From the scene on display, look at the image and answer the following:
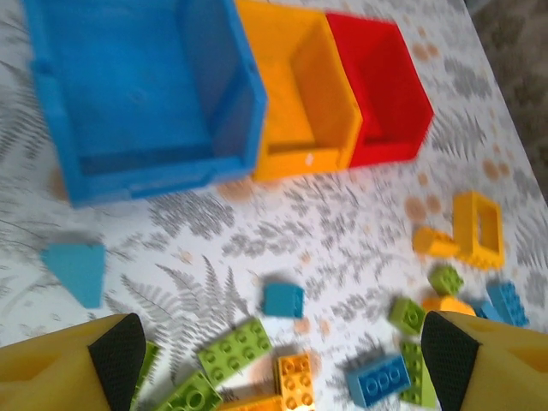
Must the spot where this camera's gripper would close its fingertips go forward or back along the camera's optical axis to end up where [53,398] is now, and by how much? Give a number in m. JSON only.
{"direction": "back", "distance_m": 0.035}

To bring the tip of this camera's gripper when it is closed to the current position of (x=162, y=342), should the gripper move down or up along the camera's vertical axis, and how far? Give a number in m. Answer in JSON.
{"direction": "down", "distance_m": 0.083}

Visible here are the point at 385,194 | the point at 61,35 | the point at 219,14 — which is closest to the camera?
the point at 219,14

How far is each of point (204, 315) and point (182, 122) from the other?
193 millimetres

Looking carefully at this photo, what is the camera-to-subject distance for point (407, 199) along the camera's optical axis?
0.46 m

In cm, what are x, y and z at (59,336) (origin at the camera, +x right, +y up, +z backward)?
(-5.0, -3.0, -7.6)

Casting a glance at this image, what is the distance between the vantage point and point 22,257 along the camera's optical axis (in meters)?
0.26

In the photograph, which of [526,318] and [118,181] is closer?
[118,181]

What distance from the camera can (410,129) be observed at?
427mm

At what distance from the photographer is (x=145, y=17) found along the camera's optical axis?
0.36 metres

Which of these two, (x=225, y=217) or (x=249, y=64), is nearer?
(x=249, y=64)

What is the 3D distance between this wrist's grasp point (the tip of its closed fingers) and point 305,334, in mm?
266

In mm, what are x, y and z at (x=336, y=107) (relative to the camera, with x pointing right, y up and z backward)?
(66, 108, -365)

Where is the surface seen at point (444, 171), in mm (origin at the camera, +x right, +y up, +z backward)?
(261, 53, -515)

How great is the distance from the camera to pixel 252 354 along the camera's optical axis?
0.30m

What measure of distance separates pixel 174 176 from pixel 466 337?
0.791 ft

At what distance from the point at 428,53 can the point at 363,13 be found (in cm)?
14.6

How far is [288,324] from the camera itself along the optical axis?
1.102 feet

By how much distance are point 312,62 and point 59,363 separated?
1.274 feet

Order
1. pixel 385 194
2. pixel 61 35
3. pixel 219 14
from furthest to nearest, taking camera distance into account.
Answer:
pixel 385 194 > pixel 61 35 > pixel 219 14

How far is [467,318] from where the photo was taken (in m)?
0.08

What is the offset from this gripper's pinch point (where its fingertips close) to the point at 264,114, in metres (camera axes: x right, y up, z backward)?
(-0.012, 0.109, -0.176)

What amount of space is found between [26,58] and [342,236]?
36.5 centimetres

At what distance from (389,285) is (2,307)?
0.38 metres

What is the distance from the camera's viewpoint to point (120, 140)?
314 millimetres

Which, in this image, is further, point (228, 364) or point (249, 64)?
point (228, 364)

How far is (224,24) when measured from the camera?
0.28 meters
